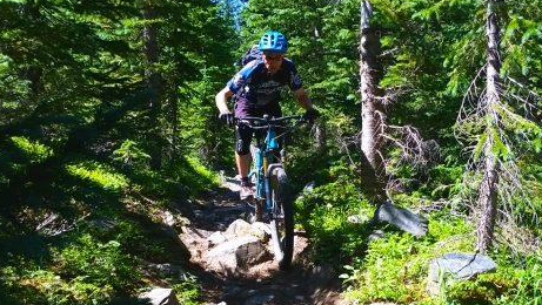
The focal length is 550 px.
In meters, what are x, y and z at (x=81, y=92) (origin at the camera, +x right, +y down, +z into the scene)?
(-2.53, -0.80, 7.73)

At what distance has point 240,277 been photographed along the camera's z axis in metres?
7.69

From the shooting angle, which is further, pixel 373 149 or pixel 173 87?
pixel 173 87

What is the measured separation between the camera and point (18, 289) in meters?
4.55

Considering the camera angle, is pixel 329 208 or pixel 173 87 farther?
pixel 173 87

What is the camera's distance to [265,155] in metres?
7.64

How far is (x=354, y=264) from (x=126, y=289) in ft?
9.42

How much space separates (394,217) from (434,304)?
237 cm

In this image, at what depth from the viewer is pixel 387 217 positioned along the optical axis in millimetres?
7437

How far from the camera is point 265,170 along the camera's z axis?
770 cm

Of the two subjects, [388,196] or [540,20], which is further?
[388,196]

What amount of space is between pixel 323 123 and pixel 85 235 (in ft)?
29.1

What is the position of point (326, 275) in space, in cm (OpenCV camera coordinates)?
(73, 163, 709)

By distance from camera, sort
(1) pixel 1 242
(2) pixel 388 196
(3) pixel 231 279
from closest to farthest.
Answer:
(1) pixel 1 242, (3) pixel 231 279, (2) pixel 388 196

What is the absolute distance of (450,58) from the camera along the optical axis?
6.28m

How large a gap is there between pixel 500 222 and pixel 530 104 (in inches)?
52.6

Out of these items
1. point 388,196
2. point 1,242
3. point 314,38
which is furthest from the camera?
point 314,38

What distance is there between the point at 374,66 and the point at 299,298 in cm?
480

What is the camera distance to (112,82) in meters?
7.83

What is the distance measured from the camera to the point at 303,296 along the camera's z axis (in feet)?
22.7

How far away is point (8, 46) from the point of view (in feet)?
23.9

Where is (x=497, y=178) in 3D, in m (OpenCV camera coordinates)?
(2.44, 0.28, 5.67)

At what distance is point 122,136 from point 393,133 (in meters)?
8.05
